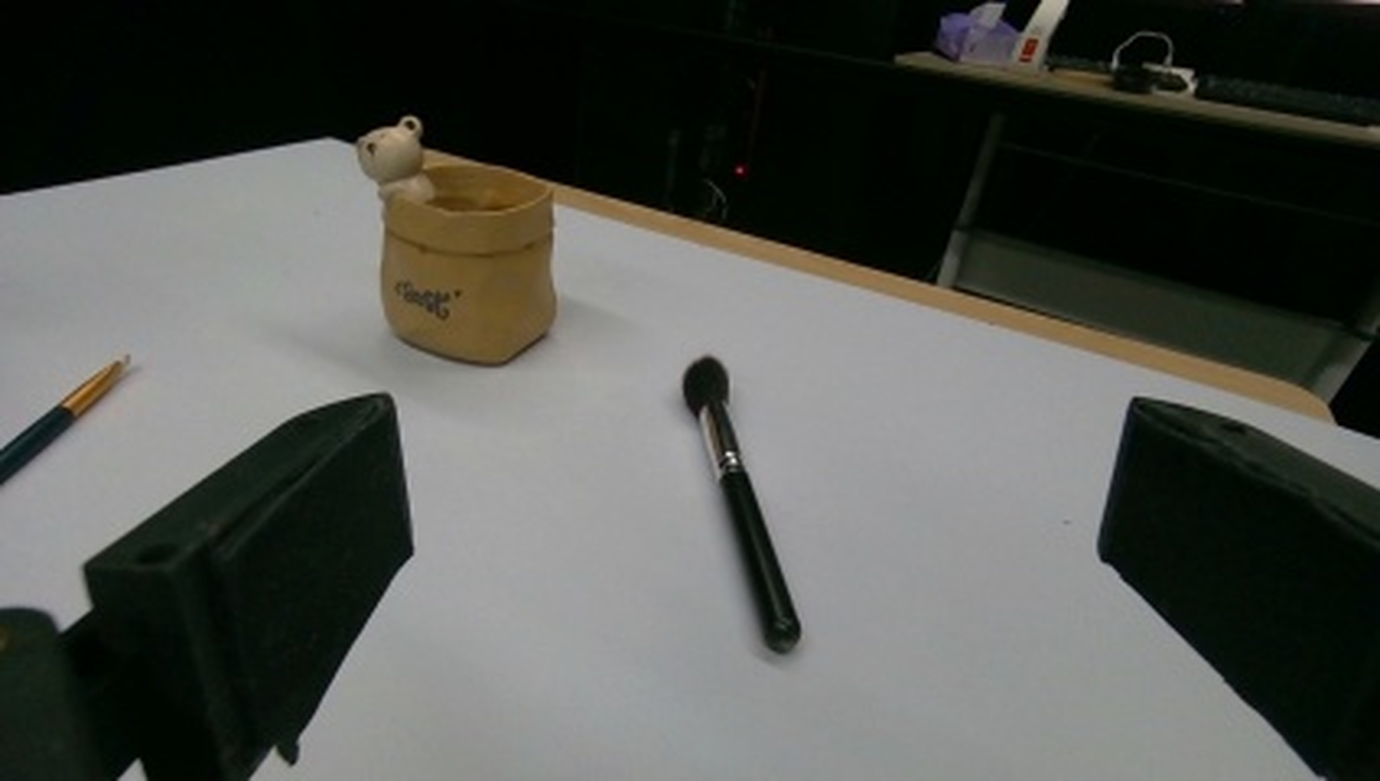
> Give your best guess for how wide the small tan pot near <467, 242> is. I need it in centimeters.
Approx. 8 cm.
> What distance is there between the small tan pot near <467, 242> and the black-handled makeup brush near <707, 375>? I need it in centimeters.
Approx. 12 cm.
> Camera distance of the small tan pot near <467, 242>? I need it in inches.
Approx. 12 in.
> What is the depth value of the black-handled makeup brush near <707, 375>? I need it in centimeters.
Approx. 31 cm.
